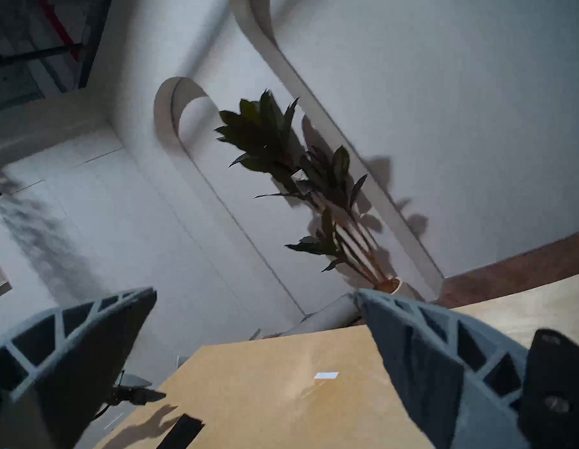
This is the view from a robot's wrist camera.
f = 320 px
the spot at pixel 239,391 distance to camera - 0.57 metres
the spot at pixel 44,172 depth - 2.19 metres
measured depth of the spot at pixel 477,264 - 1.75 metres
